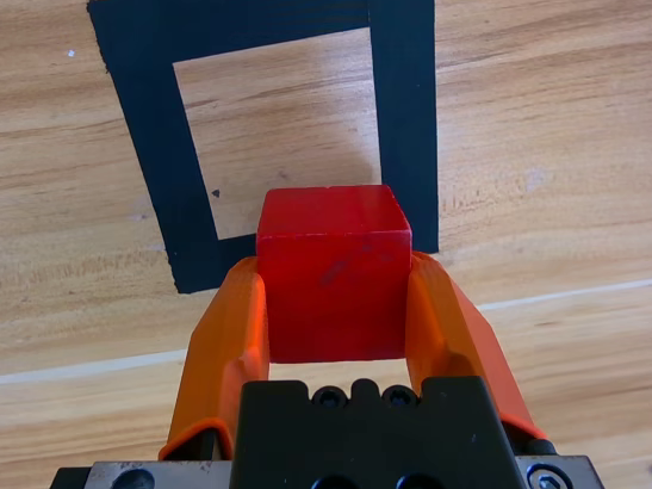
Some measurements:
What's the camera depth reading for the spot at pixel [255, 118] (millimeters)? 154 millimetres
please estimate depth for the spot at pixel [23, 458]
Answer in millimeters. 214 millimetres
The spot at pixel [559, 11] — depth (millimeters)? 148 millimetres
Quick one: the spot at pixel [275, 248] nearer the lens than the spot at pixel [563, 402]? yes
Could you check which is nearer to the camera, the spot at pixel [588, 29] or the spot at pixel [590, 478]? the spot at pixel [590, 478]
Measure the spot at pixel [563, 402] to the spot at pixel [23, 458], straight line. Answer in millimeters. 258 millimetres
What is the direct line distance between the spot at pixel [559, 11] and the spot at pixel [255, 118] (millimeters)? 101 millimetres
